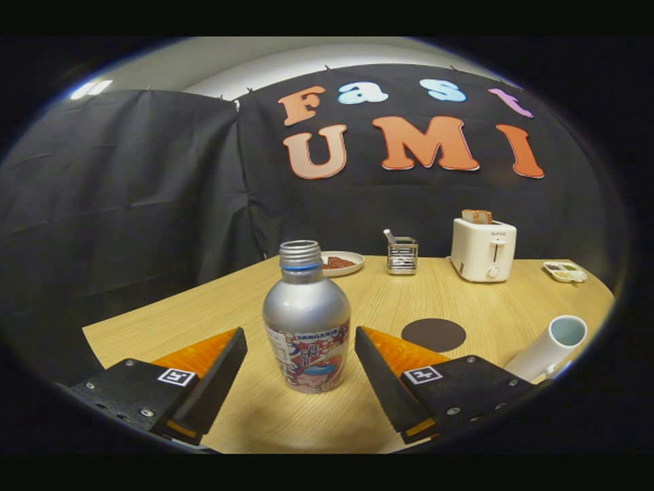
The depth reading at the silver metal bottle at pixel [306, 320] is 15.2 centimeters.
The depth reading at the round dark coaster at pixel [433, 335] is 29.3 centimeters.
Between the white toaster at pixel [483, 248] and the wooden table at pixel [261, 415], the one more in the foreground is the wooden table.
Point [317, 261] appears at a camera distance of 16.6 centimeters.
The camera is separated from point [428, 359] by 9.6 centimeters.
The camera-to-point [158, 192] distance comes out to 88.0 centimeters.
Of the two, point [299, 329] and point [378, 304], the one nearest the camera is point [299, 329].
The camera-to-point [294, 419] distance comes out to 14.5 centimeters.
